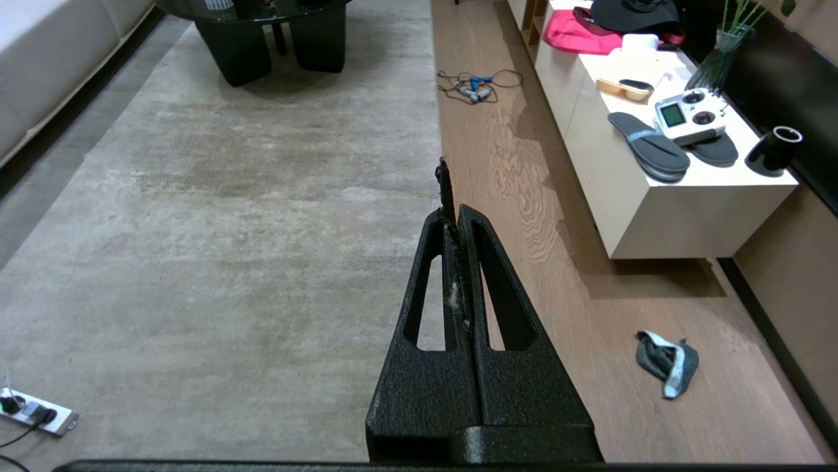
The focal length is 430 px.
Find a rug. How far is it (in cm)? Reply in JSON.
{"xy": [230, 216], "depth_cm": 148.6}
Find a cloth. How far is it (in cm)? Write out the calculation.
Location: (667, 362)
Edges: (648, 372), (686, 343)
Size in pixels = √((686 − 648)² + (372 − 343)²) = 48 px
Actual size ≈ 12.7 cm
Distance = focal length × actual size ÷ size in pixels = 430 × 12.7 ÷ 48 = 113.8 cm
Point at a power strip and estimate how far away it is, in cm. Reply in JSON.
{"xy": [32, 410], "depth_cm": 103.4}
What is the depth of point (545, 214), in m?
1.520
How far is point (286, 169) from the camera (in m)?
1.649
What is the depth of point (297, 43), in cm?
202.1
